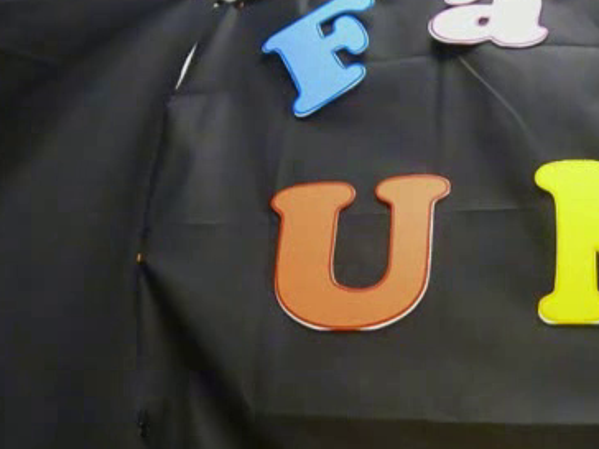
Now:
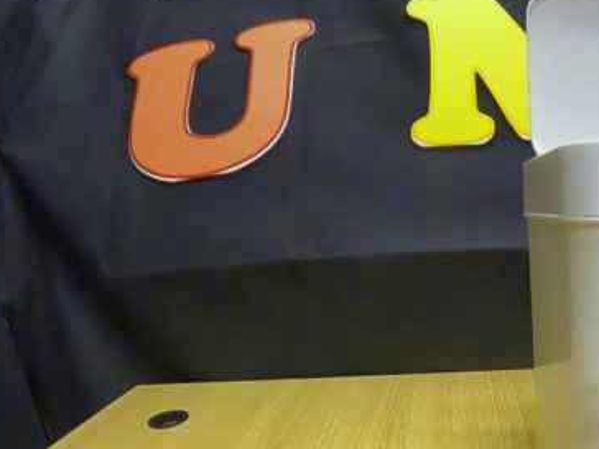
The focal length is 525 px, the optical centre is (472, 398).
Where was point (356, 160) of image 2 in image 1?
[489, 330]
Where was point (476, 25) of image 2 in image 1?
[597, 202]
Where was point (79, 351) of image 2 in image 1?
out of view
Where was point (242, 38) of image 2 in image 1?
[382, 189]
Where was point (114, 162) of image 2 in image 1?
[259, 296]
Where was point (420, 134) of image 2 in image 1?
[546, 310]
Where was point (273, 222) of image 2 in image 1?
[414, 381]
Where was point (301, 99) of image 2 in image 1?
[439, 262]
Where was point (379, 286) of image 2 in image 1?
[506, 447]
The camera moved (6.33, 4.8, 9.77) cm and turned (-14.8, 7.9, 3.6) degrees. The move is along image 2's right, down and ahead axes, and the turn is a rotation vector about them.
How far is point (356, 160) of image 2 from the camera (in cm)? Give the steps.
Same point in image 1: (489, 330)
Lens distortion: too large to triangulate
Depth by eye ≈ 60.2 cm
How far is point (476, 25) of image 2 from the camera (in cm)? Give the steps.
Same point in image 1: (597, 202)
Lens distortion: too large to triangulate
Depth by eye ≈ 53.5 cm
